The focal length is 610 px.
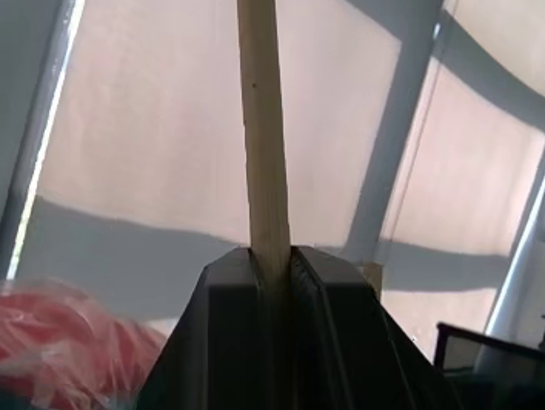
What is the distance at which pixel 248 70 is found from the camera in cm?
9.3

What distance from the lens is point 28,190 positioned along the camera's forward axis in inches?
40.52

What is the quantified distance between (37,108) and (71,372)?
27.60 inches

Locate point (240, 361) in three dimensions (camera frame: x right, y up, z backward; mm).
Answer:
(-3, -17, -64)

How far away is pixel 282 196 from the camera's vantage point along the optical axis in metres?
0.092

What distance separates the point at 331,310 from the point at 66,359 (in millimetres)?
418

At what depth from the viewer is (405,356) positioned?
70 millimetres

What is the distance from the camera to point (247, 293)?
72 millimetres

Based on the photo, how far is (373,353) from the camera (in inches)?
2.69

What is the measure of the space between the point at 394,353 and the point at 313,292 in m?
0.013

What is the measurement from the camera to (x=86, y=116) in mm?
1096

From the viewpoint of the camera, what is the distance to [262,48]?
93 mm

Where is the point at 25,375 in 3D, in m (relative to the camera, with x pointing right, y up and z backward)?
(-0.175, -0.121, -0.412)

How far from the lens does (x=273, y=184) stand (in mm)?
92

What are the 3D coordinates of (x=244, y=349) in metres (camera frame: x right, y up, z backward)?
(-0.003, -0.016, -0.065)
